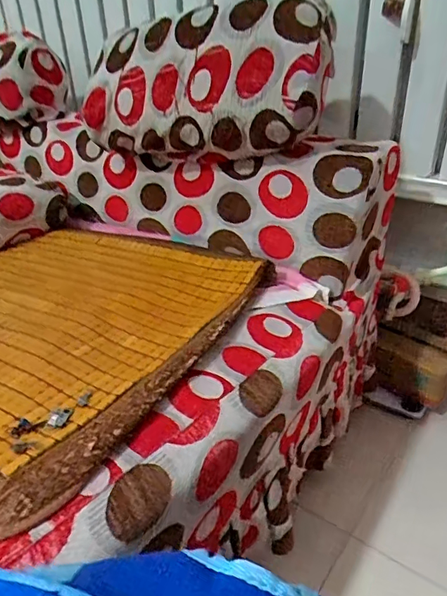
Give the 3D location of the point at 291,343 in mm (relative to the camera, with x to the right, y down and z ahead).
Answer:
(104, 71, 729)

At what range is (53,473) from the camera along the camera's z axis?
44.9 cm

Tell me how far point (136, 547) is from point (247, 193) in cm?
69.6

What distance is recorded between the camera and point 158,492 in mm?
473

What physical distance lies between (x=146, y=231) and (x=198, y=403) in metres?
0.65

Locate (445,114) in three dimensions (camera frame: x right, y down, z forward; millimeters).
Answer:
(518, -428, 1112)

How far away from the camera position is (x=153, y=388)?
0.56 meters

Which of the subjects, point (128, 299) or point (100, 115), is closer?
point (128, 299)

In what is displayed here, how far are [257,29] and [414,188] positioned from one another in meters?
0.51

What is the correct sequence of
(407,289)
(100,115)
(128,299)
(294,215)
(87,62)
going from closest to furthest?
(128,299), (294,215), (100,115), (407,289), (87,62)

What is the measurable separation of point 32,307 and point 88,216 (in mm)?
523

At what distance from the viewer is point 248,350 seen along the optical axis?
2.243ft

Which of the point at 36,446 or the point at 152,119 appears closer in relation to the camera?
the point at 36,446

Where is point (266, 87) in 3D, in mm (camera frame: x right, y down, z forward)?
(72, -353, 806)

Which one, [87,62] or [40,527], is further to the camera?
[87,62]

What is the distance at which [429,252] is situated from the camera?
3.823 ft

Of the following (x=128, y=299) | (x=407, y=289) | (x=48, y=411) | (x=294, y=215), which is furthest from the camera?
(x=407, y=289)

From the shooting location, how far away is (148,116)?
3.104ft

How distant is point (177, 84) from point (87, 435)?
25.74 inches

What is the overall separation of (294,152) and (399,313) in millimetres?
516

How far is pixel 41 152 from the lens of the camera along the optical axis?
132.9cm

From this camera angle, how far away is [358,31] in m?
1.20

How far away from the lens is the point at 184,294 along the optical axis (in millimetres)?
801
